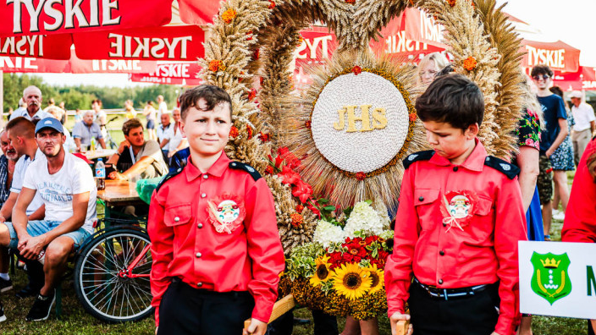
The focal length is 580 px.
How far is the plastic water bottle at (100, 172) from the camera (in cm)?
557.8
